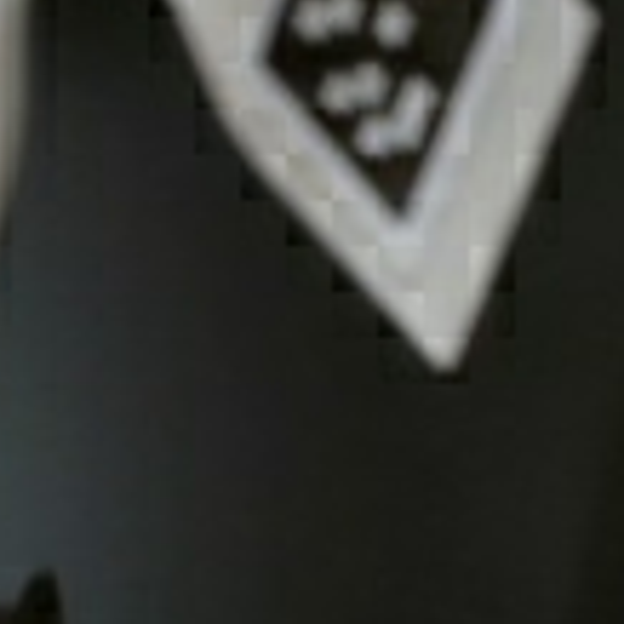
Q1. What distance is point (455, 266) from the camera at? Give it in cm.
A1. 10.5

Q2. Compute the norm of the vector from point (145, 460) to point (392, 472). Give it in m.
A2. 0.041

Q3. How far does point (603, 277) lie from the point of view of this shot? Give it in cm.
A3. 14.6

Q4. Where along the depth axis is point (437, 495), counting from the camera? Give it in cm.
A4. 15.6

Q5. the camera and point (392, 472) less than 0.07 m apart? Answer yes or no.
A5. no

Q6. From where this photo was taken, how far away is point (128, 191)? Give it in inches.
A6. 5.7

